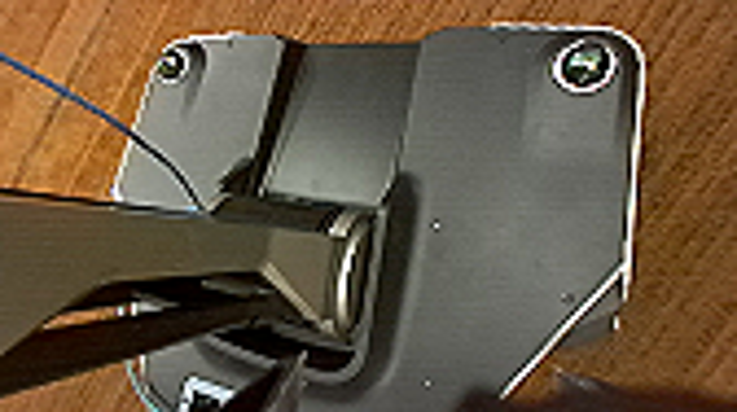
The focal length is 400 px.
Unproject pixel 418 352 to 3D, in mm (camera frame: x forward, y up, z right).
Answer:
(394, -146, 51)

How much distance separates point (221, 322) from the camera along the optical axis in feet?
0.859

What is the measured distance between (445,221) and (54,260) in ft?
1.070

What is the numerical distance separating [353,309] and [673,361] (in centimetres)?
51.7

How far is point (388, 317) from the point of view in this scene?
1.332ft

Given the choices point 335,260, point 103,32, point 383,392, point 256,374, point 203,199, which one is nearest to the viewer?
point 335,260

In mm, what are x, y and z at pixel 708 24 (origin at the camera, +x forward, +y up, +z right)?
(599, 276, 516)

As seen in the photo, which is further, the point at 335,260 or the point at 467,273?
the point at 467,273

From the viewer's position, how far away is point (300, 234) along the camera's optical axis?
31.1cm

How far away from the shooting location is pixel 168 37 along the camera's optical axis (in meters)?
0.951

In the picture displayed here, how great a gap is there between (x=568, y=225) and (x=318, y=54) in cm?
39.1

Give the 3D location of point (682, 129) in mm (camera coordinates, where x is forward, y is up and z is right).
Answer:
(594, 116, 472)

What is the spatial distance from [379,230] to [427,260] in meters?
0.062

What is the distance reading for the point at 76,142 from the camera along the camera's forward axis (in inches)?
40.00

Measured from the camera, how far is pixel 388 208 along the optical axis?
422mm

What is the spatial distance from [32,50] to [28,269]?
131.7 cm

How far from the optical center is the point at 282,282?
30.3 cm

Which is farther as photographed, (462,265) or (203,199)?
(203,199)

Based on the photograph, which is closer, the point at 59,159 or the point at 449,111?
the point at 449,111

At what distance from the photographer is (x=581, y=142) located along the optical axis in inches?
15.61

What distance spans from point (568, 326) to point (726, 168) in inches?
16.74

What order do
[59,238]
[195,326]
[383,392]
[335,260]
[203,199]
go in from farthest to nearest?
[203,199] → [383,392] → [335,260] → [195,326] → [59,238]

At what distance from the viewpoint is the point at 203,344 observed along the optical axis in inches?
19.27
